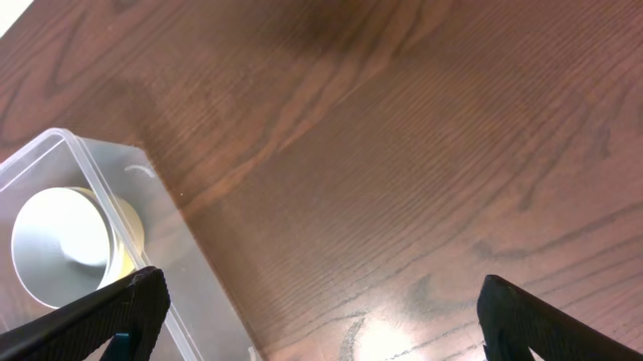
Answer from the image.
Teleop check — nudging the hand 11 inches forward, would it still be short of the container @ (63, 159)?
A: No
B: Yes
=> A: No
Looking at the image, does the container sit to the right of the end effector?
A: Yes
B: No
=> B: No
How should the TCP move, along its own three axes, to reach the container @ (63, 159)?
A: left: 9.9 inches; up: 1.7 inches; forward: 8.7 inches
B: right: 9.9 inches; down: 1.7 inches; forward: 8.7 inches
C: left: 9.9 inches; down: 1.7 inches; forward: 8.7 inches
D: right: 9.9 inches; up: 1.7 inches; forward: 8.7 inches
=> C: left: 9.9 inches; down: 1.7 inches; forward: 8.7 inches
